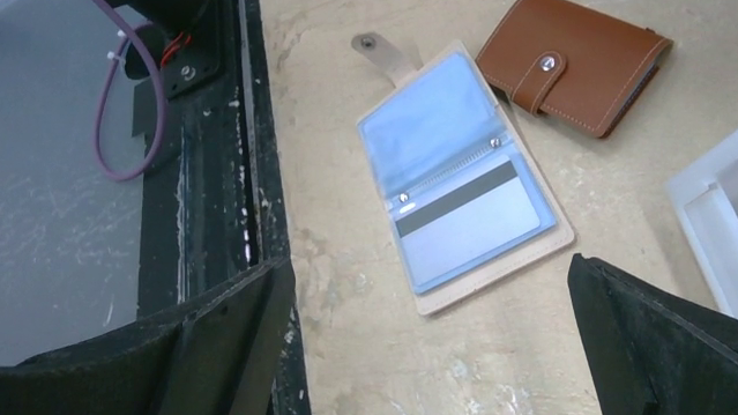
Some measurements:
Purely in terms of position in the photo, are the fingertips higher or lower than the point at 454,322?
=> The fingertips are higher in the photo.
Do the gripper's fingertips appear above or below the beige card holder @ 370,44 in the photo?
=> The gripper's fingertips appear below the beige card holder @ 370,44 in the photo.
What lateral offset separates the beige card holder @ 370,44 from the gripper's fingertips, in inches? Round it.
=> Just about 2 inches left.
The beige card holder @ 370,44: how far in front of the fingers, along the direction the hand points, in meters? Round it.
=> 0.23 meters.
